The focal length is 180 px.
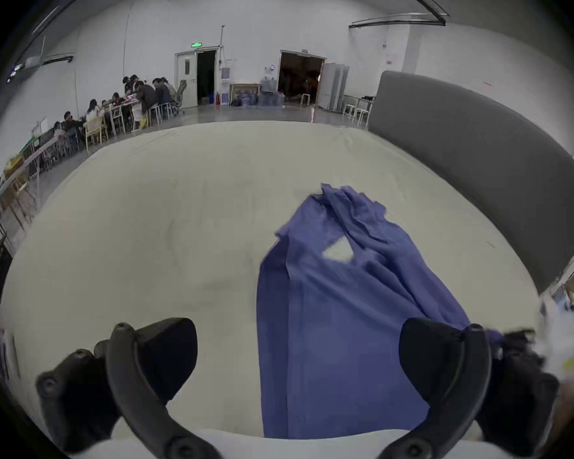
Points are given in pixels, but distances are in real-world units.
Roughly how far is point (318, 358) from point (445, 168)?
1.001 m

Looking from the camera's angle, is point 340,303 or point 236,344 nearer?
point 236,344

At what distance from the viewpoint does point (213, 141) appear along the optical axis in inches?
26.22

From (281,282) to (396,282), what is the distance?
18.0 centimetres

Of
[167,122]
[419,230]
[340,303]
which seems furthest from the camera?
[167,122]

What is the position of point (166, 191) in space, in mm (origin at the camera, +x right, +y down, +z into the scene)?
(-300, -93, 390)

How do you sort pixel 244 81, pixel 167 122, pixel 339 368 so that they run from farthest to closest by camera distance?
pixel 244 81
pixel 167 122
pixel 339 368

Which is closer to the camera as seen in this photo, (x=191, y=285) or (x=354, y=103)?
(x=191, y=285)

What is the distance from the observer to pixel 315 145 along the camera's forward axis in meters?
0.699

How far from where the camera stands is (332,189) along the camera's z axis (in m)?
0.407

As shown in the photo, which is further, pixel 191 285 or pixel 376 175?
pixel 376 175

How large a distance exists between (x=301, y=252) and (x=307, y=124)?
99.6 centimetres

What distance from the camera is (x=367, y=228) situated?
322 mm

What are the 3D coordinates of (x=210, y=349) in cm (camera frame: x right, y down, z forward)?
(-9.2, 14.1, 17.6)

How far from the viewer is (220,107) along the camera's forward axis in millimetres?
4699

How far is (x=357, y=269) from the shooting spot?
0.264 meters

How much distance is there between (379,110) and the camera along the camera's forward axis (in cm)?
100.4

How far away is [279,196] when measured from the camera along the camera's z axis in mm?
405

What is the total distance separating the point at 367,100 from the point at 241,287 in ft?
20.621

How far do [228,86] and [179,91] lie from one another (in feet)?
5.840

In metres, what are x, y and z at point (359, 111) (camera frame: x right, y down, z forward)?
(2.267, -3.763, 4.776)

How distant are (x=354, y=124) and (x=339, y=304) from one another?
17.215 feet

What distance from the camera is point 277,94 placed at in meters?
4.806
